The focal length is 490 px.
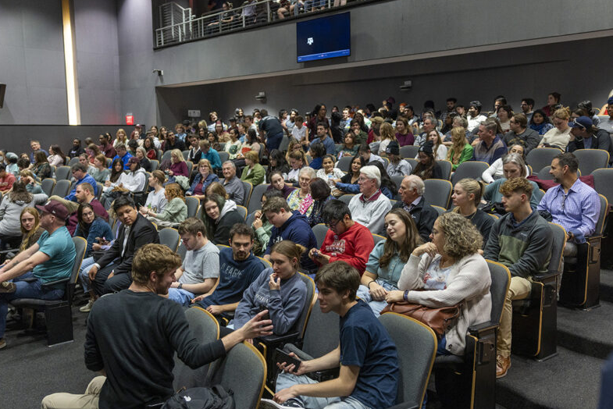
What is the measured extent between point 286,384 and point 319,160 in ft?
15.8

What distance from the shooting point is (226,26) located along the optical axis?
12689mm

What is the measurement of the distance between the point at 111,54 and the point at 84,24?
3.53 ft

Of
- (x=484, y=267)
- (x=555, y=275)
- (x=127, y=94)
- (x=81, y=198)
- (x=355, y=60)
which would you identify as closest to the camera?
(x=484, y=267)

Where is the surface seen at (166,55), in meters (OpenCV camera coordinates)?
(-3.89, -4.15, 13.39)

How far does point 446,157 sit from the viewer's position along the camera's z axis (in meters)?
6.16

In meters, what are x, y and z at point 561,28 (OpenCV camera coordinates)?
(3.52, -2.43, 6.94)

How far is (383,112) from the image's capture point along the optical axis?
9343 mm

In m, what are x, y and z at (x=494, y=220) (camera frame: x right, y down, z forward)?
(1.34, 0.11, 3.57)

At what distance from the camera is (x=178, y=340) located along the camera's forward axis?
2.00 metres

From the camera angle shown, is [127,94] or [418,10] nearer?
[418,10]

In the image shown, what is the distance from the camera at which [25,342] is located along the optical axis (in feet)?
13.2

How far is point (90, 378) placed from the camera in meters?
3.35

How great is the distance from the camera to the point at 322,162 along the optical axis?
6683 millimetres

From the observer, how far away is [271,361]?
2675 mm

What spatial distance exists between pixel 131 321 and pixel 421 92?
1003 centimetres

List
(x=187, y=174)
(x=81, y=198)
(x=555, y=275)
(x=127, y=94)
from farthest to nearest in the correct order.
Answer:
(x=127, y=94) > (x=187, y=174) > (x=81, y=198) > (x=555, y=275)

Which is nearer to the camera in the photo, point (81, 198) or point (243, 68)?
point (81, 198)

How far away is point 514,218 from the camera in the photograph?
333 centimetres

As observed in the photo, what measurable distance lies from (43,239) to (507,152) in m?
4.64

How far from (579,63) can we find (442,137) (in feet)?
12.1

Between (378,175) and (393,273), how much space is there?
1.12m

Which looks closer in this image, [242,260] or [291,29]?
[242,260]
